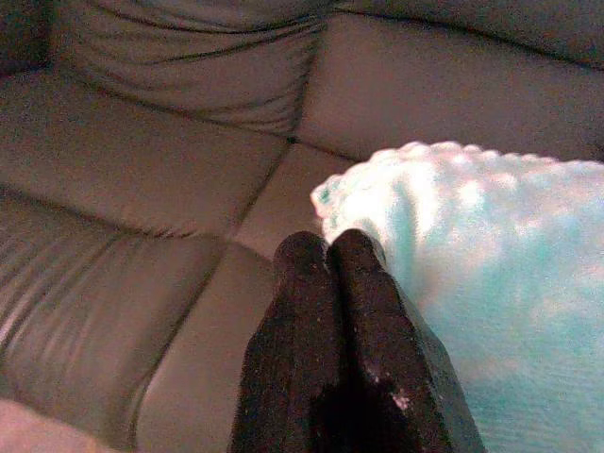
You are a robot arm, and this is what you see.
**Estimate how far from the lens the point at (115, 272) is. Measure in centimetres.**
51.0 centimetres

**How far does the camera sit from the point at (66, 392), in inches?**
17.6 inches

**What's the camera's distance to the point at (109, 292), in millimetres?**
487 millimetres

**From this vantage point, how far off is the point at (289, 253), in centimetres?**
8.3 centimetres

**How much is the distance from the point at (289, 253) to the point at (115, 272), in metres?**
0.499 metres

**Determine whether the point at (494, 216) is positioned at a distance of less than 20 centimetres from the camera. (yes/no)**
yes

